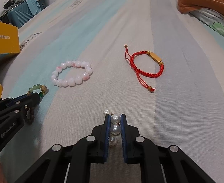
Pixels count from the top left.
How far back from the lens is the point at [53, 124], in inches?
Roughly 5.3 inches.

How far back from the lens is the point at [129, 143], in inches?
Roughly 2.9 inches.

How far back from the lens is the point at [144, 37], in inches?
Roughly 9.7 inches.

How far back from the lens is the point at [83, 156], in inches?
Roughly 2.3 inches.

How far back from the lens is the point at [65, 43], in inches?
Roughly 10.4 inches.

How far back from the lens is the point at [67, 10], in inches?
Roughly 22.2 inches.

